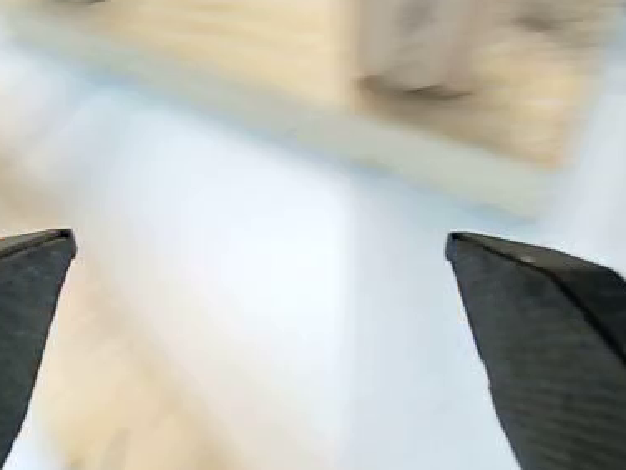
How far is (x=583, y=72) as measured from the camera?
182mm

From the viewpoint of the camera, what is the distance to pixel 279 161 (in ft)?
0.647

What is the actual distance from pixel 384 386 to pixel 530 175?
80 mm

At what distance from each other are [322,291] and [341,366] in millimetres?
25

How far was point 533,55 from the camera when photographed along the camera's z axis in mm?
184

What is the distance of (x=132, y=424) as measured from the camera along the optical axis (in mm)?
142

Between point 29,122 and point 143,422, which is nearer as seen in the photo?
point 143,422

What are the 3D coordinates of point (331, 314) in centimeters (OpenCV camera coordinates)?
(0.6, 2.6, 16.6)

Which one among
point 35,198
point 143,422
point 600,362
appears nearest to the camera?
point 600,362

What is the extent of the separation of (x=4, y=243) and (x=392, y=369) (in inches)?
4.50

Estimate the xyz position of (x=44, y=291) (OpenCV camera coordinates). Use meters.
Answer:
(-0.048, 0.010, 0.085)

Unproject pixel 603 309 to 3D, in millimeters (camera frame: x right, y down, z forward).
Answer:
(36, 9, 68)

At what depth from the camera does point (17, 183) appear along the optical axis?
0.665 feet

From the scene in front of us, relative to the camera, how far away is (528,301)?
78mm

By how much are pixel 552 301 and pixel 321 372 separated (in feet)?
0.313

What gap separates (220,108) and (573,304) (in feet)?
0.562

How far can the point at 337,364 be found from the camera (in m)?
0.158

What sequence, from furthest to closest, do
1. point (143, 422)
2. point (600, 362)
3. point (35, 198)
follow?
point (35, 198)
point (143, 422)
point (600, 362)

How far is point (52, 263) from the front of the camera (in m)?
0.088

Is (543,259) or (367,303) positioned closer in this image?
(543,259)

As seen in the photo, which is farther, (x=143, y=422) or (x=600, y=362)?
(x=143, y=422)

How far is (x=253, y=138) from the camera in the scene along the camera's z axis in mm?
204
